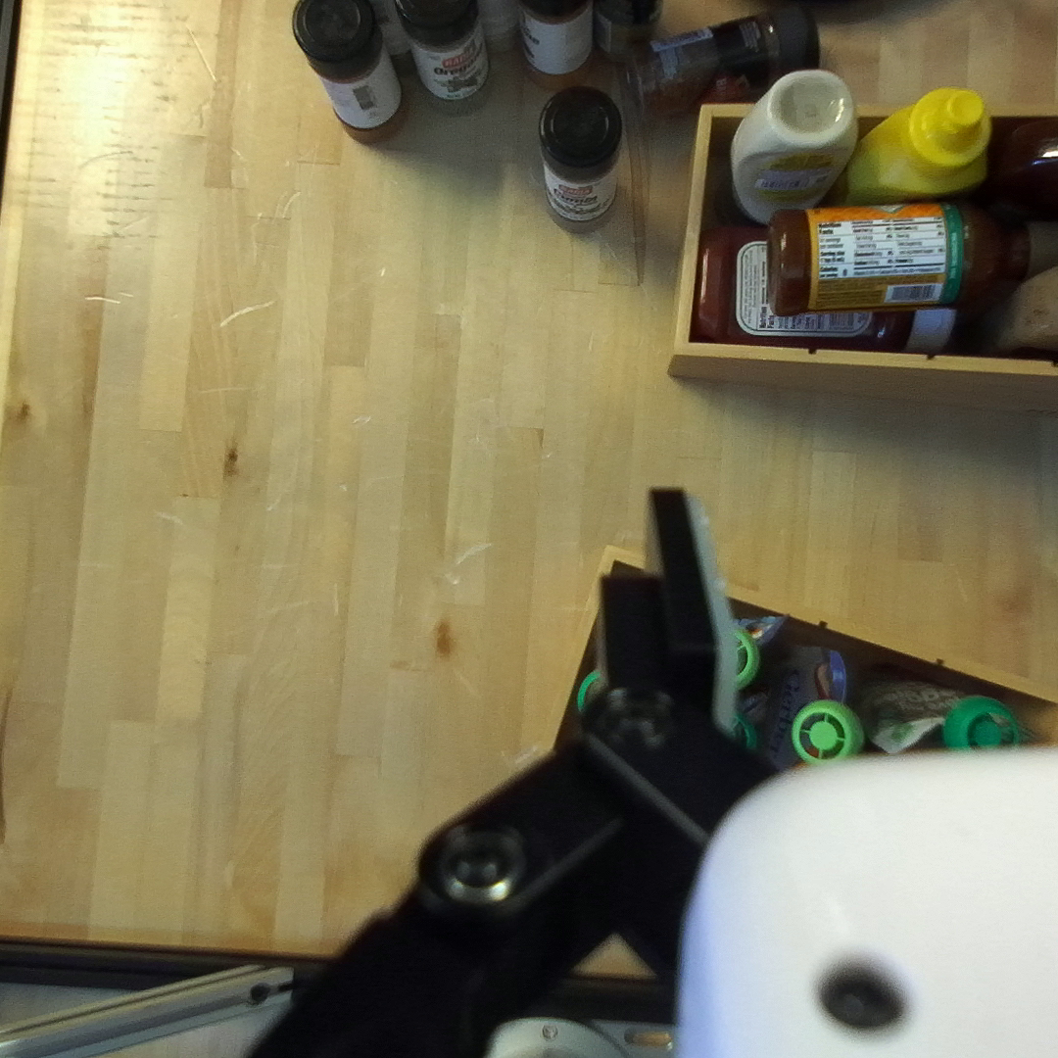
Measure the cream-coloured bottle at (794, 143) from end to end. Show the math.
Actual span ≈ 9.1 cm
Edge pixels: (744, 212), (841, 79)
Span in the image = √((841 - 744)² + (212 - 79)²) = 165 px
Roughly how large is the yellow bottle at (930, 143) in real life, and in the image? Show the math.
Actual span ≈ 6.7 cm
Edge pixels: (854, 152), (988, 137)
Span in the image = √((988 - 854)² + (152 - 137)²) = 135 px
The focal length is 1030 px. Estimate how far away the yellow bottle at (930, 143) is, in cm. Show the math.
Distance from the camera = focal length · actual span / span in the image = 1030 · 6.7 / 135 = 51.1 cm
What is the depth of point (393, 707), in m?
0.634
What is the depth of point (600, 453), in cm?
64.2
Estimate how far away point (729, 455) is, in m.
0.641
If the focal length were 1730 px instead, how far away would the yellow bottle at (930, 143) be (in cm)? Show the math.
Distance from the camera = focal length · actual span / span in the image = 1730 · 6.7 / 135 = 85.9 cm
